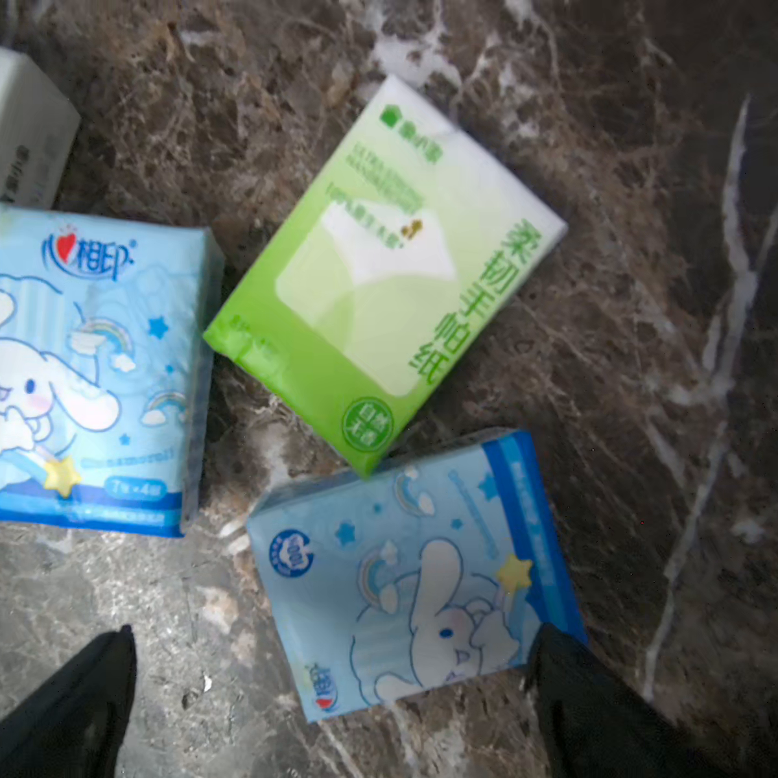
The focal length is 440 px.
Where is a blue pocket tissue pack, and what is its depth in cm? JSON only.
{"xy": [102, 290], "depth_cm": 10.3}
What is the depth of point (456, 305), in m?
0.099
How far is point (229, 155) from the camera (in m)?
0.128
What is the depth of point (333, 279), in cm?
10.0
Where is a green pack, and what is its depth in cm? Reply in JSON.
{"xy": [413, 236], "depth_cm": 9.8}
